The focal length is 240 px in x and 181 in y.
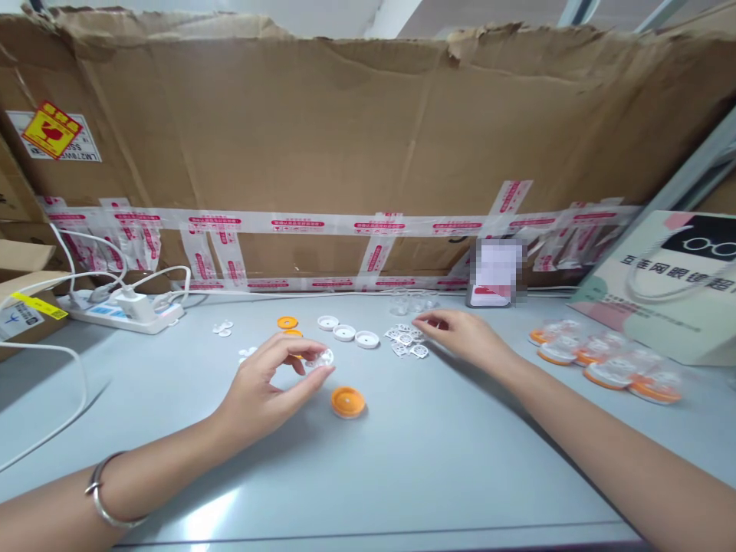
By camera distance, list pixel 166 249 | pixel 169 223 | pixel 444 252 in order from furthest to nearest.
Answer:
pixel 444 252 → pixel 166 249 → pixel 169 223

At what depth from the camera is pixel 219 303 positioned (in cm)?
41.1

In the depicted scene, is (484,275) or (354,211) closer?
(354,211)

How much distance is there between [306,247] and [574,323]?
0.433m

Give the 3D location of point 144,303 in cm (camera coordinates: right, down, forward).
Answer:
(-32.5, 5.6, 28.9)

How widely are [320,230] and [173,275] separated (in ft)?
1.020

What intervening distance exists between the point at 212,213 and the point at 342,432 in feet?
1.322

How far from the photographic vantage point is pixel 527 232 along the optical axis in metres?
0.508

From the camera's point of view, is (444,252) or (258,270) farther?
(444,252)

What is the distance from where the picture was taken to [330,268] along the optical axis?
471mm

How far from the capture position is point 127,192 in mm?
287

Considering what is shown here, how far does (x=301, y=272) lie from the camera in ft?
1.518

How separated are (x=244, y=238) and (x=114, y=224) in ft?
0.732

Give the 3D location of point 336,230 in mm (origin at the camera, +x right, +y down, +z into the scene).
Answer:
(-53, -98, 396)

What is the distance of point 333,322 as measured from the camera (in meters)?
0.393

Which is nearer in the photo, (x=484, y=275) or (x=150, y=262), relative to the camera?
(x=150, y=262)

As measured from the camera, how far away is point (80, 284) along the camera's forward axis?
1.120 feet

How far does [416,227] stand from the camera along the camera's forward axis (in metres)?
0.435

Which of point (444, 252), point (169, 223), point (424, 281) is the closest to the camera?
point (169, 223)

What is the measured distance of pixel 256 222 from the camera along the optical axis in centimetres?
35.7

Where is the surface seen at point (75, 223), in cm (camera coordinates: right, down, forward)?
(-48.0, -11.7, 29.4)

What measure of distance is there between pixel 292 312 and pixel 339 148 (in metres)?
0.340

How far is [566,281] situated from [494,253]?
0.280 meters
